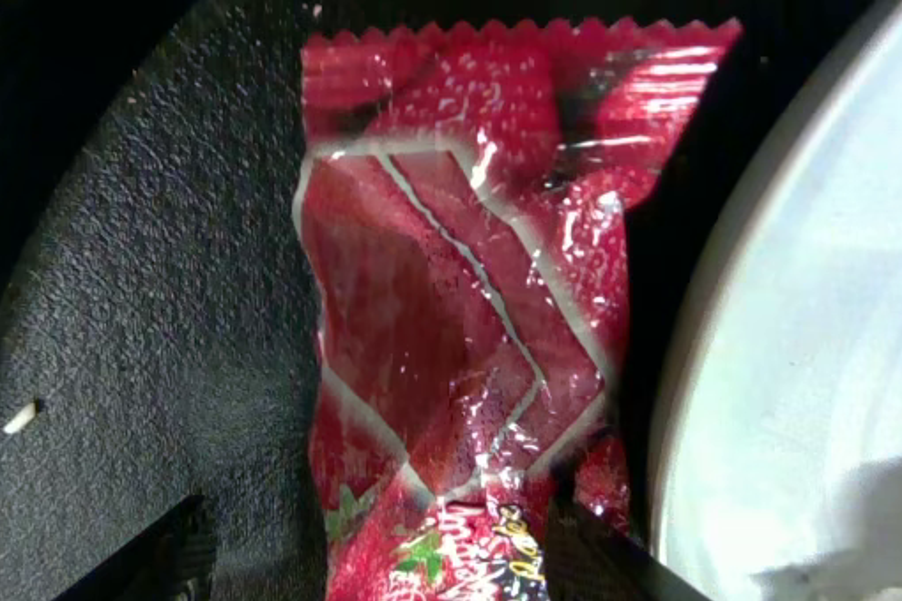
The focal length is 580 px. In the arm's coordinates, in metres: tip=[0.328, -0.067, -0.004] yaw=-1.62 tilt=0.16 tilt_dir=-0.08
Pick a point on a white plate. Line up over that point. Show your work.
White plate: at (823, 336)
Going straight down, the gripper lands at: (374, 522)
Gap right in the image ≈ 0.068 m
Gap up in the image ≈ 0.033 m
Image right, in the arm's axes = (cos(yaw), sin(yaw)) = (cos(-1.62), sin(-1.62)) = (-0.049, -0.999)
Image up, in the arm's axes = (-sin(yaw), cos(yaw)) = (0.999, -0.049)
Move = gap right × image right + gap up × image up = 0.068 × (-0.049, -0.999) + 0.033 × (0.999, -0.049) = (0.030, -0.070) m
Goal = tip + move = (0.328, -0.067) + (0.030, -0.070) = (0.358, -0.137) m
Length of the move = √(0.030² + (-0.070)²) = 0.076 m
Already lined up (within 0.02 m)? 0.076 ≥ 0.02, so no
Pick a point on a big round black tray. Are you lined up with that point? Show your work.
Big round black tray: at (112, 336)
Going straight down, the gripper lands at: (374, 522)
Gap right in the image ≈ -0.041 m
Gap up in the image ≈ 0.031 m
Image right, in the arm's axes = (cos(yaw), sin(yaw)) = (cos(-1.62), sin(-1.62)) = (-0.049, -0.999)
Image up, in the arm's axes = (-sin(yaw), cos(yaw)) = (0.999, -0.049)
Move = gap right × image right + gap up × image up = -0.041 × (-0.049, -0.999) + 0.031 × (0.999, -0.049) = (0.033, 0.039) m
Goal = tip + move = (0.328, -0.067) + (0.033, 0.039) = (0.361, -0.028) m
Length of the move = √(0.033² + 0.039²) = 0.051 m
Lined up (within 0.02 m)? 0.051 ≥ 0.02, so no
